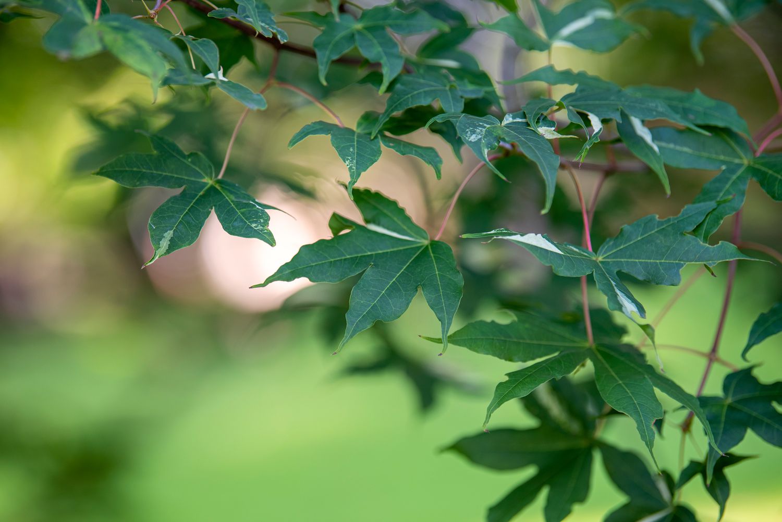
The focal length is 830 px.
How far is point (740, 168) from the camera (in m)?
0.33
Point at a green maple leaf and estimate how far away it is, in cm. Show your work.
Location: (631, 253)
Endpoints: (464, 234), (750, 258)
Span in the image = sqrt((750 - 464)**2 + (258 - 234)**2) = 287 px
Actual span ~ 10.3 cm
Depth = focal length * actual span / span in the image = 830 * 10.3 / 287 = 29.8 cm
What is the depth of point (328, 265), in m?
0.31
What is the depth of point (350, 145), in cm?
30.7
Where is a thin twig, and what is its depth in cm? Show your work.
Location: (725, 305)
Endpoints: (701, 393), (741, 211)
Span in the image = sqrt((741 - 701)**2 + (393 - 211)**2) = 186 px
Actual span ~ 8.0 cm
Depth = focal length * actual span / span in the image = 830 * 8.0 / 186 = 35.7 cm
